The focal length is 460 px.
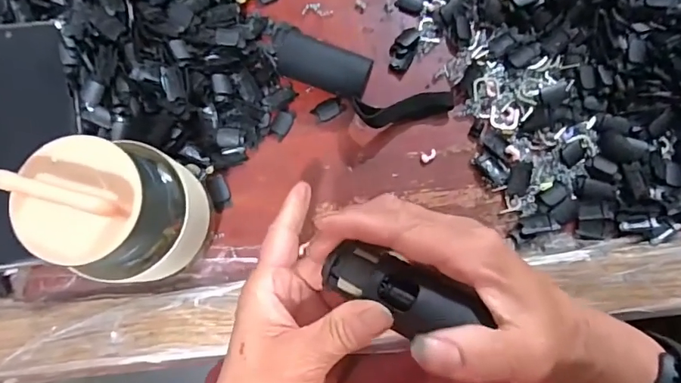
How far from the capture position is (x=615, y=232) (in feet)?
1.019

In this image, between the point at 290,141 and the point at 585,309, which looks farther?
the point at 290,141

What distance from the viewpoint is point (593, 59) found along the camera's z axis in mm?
318

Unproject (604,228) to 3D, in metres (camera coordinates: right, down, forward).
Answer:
(0.179, 0.025, 0.312)

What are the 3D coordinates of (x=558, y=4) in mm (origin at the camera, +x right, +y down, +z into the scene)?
(152, -130, 321)

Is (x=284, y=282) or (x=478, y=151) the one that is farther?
(x=478, y=151)

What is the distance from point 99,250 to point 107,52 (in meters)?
0.162

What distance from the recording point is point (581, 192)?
1.025 feet

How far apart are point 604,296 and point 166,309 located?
28.0 cm

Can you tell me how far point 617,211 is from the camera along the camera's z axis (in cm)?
31.1

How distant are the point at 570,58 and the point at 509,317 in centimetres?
21.7

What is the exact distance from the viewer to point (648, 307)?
29.5 cm

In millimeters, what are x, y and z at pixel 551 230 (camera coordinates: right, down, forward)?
(143, 26, 312)

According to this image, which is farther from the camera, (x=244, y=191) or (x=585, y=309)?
(x=244, y=191)

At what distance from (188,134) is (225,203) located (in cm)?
5.3

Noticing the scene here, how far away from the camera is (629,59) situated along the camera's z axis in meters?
0.312

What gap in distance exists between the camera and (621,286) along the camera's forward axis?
295mm

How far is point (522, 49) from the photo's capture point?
329mm

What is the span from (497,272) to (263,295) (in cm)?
10.9

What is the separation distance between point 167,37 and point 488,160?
9.17 inches

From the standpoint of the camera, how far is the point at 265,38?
0.339 m
